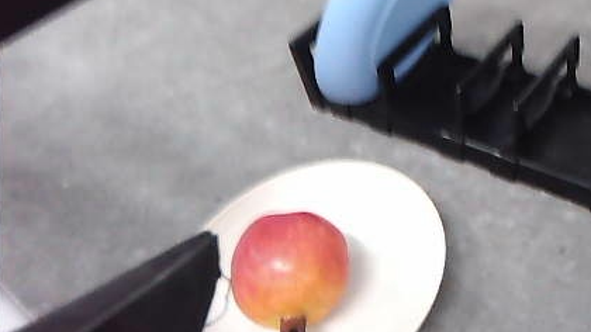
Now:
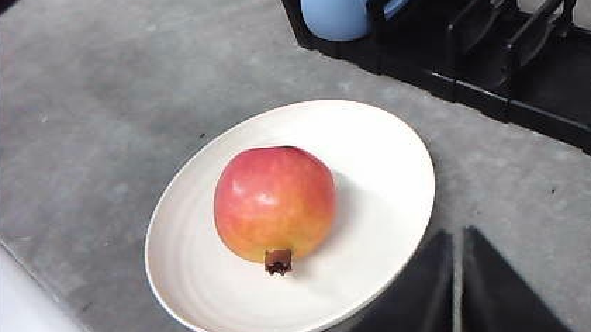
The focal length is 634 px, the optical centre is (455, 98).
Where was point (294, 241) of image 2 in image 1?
[309, 307]
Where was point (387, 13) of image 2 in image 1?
[397, 76]
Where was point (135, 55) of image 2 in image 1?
[154, 120]
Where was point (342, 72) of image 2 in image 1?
[354, 134]
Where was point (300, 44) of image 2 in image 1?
[313, 106]
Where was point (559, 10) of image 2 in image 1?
[563, 71]
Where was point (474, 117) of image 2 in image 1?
[484, 177]
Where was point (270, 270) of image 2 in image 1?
out of view
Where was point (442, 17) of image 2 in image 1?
[450, 78]
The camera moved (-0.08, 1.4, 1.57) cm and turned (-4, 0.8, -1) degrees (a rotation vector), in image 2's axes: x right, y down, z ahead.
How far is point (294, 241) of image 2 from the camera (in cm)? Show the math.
Match in image 1: (309, 307)
Lens distortion: small
Without the rotation = (309, 307) rotated by (4, -0.8, 1) degrees = (299, 257)
Shift in y = 257 - 241 = 16 px
Pixels from centre = 257 - 98 = 159 px
Depth = (focal length × move down - pixels from centre × move ahead) / shift = (634 × 1.4 - 159 × 1.57) / 16 = (887.6 - 249.63) / 16 = 637.97 / 16 = 39.9 cm
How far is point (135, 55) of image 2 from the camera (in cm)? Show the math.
Match in image 1: (154, 120)
Lens distortion: small
Without the rotation = (154, 120) rotated by (4, -0.8, 1) degrees = (143, 70)
Shift in y = 70 - 55 = 15 px
Pixels from centre = 70 - 98 = -28 px
Depth = (focal length × move down - pixels from centre × move ahead) / shift = (634 × 1.4 - (-28) × 1.57) / 15 = (887.6 - (-43.96)) / 15 = 931.56 / 15 = 62.1 cm
